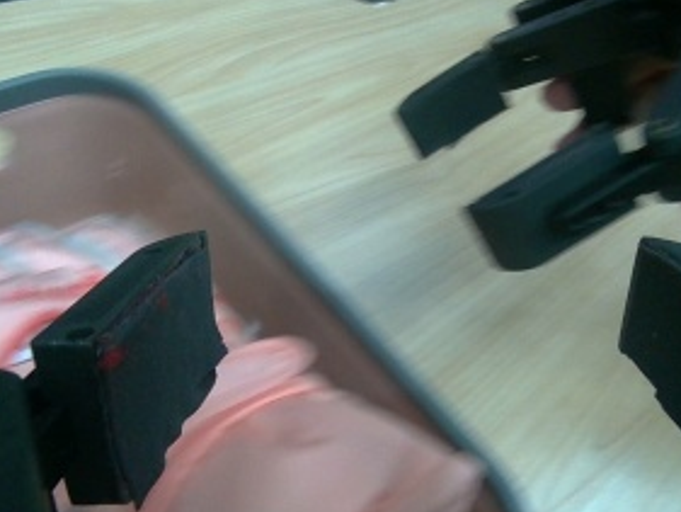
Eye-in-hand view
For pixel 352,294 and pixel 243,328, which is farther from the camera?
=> Pixel 352,294.
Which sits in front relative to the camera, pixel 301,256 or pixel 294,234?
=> Pixel 301,256 is closest.
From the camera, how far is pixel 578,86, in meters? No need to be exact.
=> Estimated at 0.18 meters.
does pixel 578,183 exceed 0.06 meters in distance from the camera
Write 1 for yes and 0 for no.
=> 1
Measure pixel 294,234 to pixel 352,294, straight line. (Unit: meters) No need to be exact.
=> I get 0.05 meters.
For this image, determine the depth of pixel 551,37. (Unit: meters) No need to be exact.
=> 0.17 meters from the camera.
